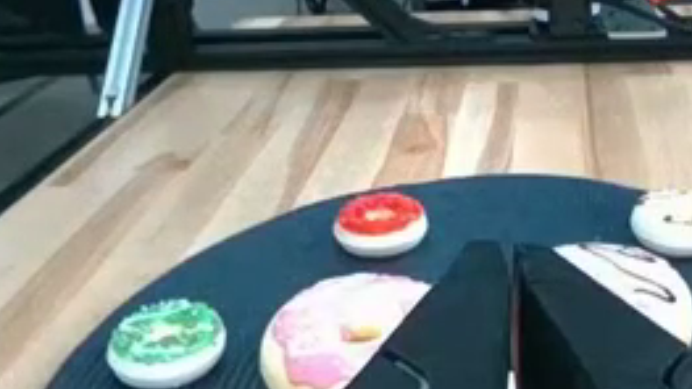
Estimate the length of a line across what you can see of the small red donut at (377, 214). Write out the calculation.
Real size ≈ 4.6 cm
Edges: (338, 214), (422, 214)
Size in the image = 422 - 338 = 84 px
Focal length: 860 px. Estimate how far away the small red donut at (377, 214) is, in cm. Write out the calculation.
Depth = focal length × real size / size in the image = 860 × 4.6 / 84 = 47.1 cm
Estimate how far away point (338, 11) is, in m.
0.94
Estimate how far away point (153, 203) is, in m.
0.54
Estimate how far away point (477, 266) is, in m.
0.10
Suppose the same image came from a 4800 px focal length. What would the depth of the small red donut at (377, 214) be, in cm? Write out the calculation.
Depth = focal length × real size / size in the image = 4800 × 4.6 / 84 = 262.9 cm
